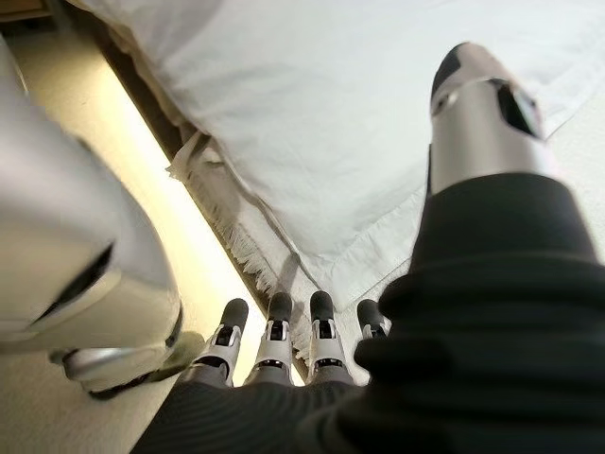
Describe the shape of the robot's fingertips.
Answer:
Rounded, tapered tips
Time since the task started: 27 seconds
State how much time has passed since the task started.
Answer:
27 seconds have passed since the task started.
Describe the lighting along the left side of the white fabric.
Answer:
Bright, warm yellowish glow
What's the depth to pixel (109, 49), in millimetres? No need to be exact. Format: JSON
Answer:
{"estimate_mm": 563}
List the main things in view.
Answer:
A robot hand with black and silver fingers, another silver robot part, white fabric with a fringed cloth beneath it, and a pale floor.
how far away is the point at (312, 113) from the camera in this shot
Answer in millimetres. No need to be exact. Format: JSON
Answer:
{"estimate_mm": 343}
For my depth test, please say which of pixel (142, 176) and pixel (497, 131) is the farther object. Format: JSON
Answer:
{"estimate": "pixel (142, 176)"}
